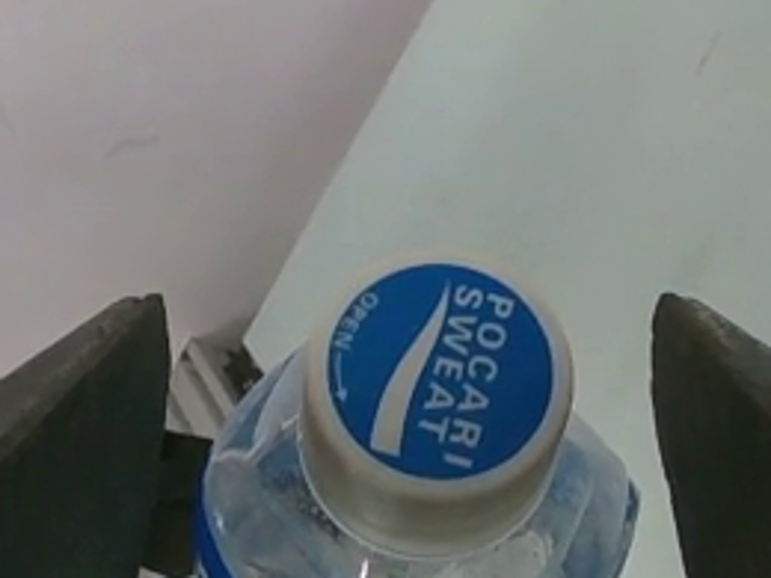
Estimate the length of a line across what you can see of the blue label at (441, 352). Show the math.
Actual span ≈ 2.8 cm
Edge pixels: (441, 265), (441, 478)
Apparent span = 478 - 265 = 213 px
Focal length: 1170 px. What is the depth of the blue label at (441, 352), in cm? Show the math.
Distance = focal length * actual span / apparent span = 1170 * 2.8 / 213 = 15.4 cm
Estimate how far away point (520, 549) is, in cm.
17.7
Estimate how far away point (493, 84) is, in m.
0.70
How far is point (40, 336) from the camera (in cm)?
81.5
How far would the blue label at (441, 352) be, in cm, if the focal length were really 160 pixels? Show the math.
Distance = focal length * actual span / apparent span = 160 * 2.8 / 213 = 2.1 cm
